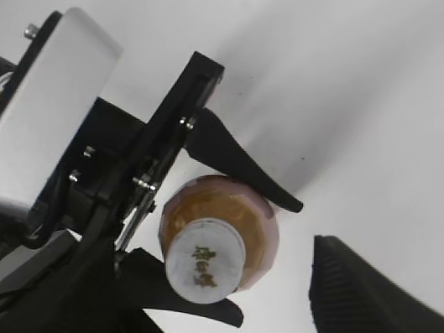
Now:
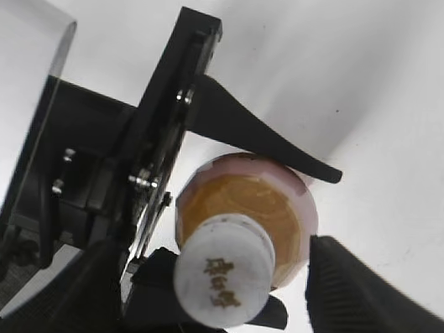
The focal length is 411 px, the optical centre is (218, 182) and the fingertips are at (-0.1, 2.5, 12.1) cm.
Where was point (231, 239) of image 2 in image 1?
[216, 235]
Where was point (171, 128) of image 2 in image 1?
[170, 146]
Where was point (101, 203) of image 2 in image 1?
[109, 195]
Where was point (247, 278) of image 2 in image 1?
[225, 266]
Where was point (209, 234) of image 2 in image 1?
[199, 228]
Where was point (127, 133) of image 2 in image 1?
[137, 143]
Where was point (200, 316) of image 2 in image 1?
[183, 291]
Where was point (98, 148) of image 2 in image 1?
[113, 150]
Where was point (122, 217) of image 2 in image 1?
[116, 213]
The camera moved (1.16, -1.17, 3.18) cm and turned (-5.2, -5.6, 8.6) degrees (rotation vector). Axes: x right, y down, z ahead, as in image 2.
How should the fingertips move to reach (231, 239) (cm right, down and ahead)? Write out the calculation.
Match in image 1: (216, 235)
Lens distortion: small
Corrected for the turn = (216, 235) rotated by (5.2, 5.6, -8.6) degrees = (261, 194)
Disparity in y = 194 - 239 = -45 px
Pixels from centre = 194 - 182 = 12 px
Depth = (focal length * move down - pixels from centre * move ahead) / disparity = (411 * (-1.17) - 12 * 3.18) / (-45) = (-480.87 - 38.16) / (-45) = -519.03 / (-45) = 11.5 cm
Right of the camera = (x - centre x) * depth / focal length = (231 - 218) * 11.5 / 411 = 0.4 cm
Down from the camera = (y - centre y) * depth / focal length = (239 - 182) * 11.5 / 411 = 1.6 cm
From the fingertips = (right, down, depth) - fingertips = (0.4, 1.6, 11.5) - (-0.1, 2.5, 12.1) = (0.5, -0.9, -0.6) cm
Between the fingers? maybe
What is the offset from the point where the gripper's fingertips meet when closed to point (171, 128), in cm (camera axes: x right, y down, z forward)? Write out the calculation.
Match in image 1: (170, 146)
Lens distortion: small
Corrected for the turn = (170, 146) rotated by (5.2, 5.6, -8.6) degrees = (202, 113)
Disparity in x = 202 - 171 = 31 px
Pixels from centre = 202 - 218 = -16 px
Depth = (focal length * move right - pixels from centre * move ahead) / disparity = (411 * 1.16 - (-16) * 3.18) / 31 = (476.76 - (-50.88)) / 31 = 527.64 / 31 = 17.0 cm
Right of the camera = (x - centre x) * depth / focal length = (171 - 218) * 17.0 / 411 = -1.9 cm
Down from the camera = (y - centre y) * depth / focal length = (128 - 182) * 17.0 / 411 = -2.2 cm
From the fingertips = (right, down, depth) - fingertips = (-1.9, -2.2, 17.0) - (-0.1, 2.5, 12.1) = (-1.8, -4.7, 4.9) cm
Between the fingers? no
